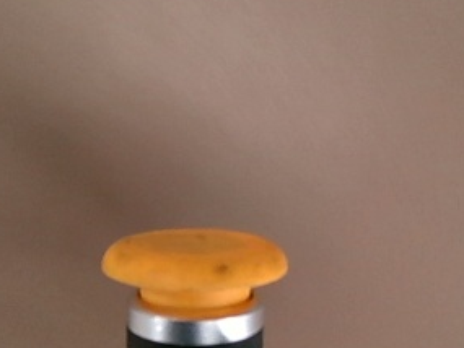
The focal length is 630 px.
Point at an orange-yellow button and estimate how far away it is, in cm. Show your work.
Pixel: (191, 270)
Edges: (102, 263), (279, 278)
Span in pixels = √((279 − 102)² + (278 − 263)²) = 178 px
Real span ≈ 4.1 cm
Depth = focal length × real span / span in pixels = 630 × 4.1 / 178 = 14.5 cm
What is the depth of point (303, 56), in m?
0.397
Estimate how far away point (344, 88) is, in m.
0.405
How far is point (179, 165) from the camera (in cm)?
40.4
